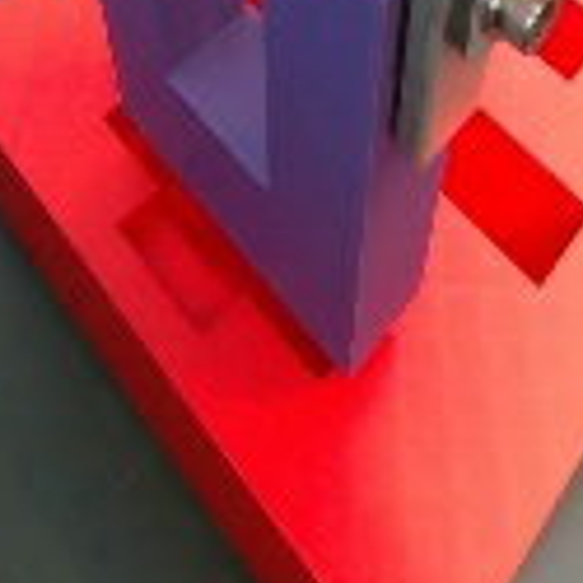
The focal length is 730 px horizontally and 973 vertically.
In this photo, of the point at (90, 244) and the point at (282, 114), the more distant one is the point at (90, 244).
Measured point to point, the point at (90, 244) and the point at (324, 403) are 8.0 cm apart.
Of the point at (543, 53) and the point at (459, 515), the one nearer the lens is the point at (459, 515).
